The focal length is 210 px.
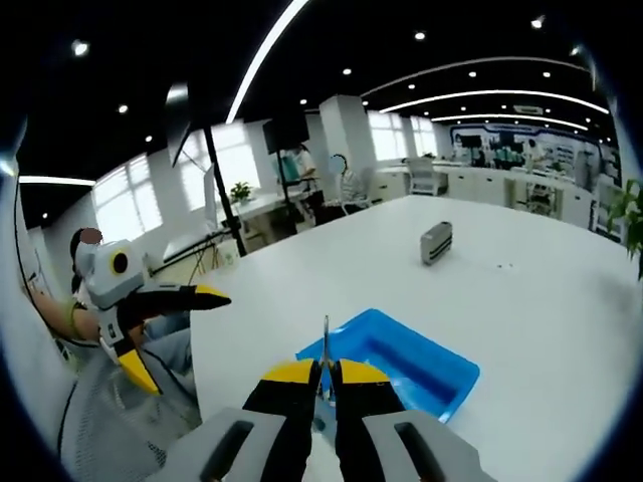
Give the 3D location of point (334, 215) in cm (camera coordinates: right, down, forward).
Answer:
(11.0, -46.3, 225.8)

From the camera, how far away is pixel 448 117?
4541mm

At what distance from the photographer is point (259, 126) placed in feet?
12.248

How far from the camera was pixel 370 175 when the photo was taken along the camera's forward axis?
2.253 metres

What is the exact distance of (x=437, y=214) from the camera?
72.9cm

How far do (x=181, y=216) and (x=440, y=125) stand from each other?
7.949 metres

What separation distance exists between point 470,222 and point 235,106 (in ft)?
12.073

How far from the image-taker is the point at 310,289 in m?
0.441

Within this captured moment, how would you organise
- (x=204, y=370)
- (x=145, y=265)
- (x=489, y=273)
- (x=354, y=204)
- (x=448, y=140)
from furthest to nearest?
(x=448, y=140) → (x=145, y=265) → (x=354, y=204) → (x=489, y=273) → (x=204, y=370)

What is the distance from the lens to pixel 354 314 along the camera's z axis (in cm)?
34.2

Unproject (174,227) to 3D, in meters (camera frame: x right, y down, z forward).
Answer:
(-2.952, -0.611, 3.412)

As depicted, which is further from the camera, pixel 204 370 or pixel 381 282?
pixel 381 282

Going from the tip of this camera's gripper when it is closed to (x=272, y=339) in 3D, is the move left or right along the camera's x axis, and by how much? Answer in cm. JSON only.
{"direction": "left", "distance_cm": 8.7}

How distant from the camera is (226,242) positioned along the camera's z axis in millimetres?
636

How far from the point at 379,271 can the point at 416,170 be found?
275.4 centimetres

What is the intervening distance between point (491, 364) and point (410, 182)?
315.0 centimetres

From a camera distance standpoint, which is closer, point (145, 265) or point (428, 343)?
point (428, 343)

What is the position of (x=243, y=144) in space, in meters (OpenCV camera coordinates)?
(-1.647, -2.348, 3.684)

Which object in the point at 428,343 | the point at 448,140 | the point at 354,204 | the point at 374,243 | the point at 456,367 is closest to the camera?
the point at 456,367

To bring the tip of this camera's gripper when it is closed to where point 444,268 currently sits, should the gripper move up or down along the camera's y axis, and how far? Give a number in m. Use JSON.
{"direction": "up", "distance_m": 0.040}

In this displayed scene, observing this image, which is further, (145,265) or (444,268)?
(145,265)

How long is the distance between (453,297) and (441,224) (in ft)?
0.653

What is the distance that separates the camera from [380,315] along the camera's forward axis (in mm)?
253

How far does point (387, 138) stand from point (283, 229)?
13.532ft

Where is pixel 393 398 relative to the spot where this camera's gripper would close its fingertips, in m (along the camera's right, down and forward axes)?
(0.021, -0.011, -0.063)

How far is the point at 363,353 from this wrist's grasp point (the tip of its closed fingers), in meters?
0.156

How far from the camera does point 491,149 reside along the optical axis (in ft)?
10.814
